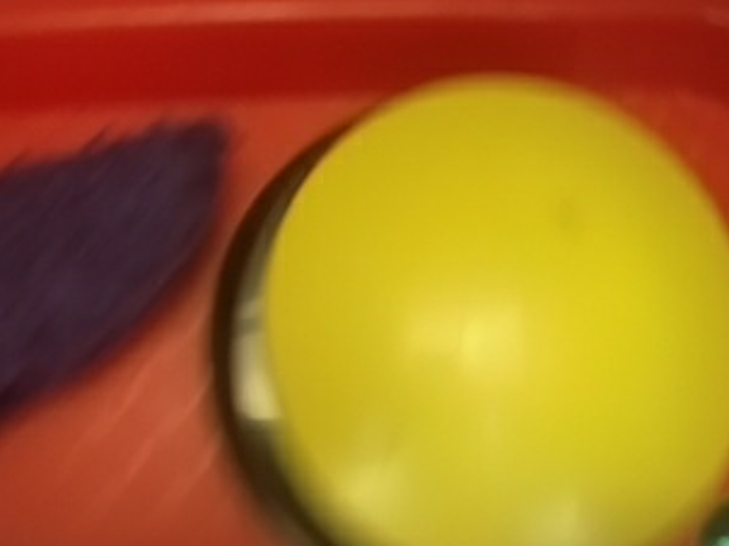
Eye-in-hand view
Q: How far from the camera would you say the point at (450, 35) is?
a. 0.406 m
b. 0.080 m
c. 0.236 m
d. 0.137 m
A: d. 0.137 m
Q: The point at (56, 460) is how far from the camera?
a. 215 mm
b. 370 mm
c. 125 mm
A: c. 125 mm
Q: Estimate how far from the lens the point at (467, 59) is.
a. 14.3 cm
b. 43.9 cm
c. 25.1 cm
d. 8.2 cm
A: a. 14.3 cm
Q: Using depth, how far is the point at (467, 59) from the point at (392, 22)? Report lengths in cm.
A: 1.6 cm
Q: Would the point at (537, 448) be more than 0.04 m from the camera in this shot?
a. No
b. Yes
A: b. Yes
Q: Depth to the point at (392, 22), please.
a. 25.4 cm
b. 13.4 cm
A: b. 13.4 cm
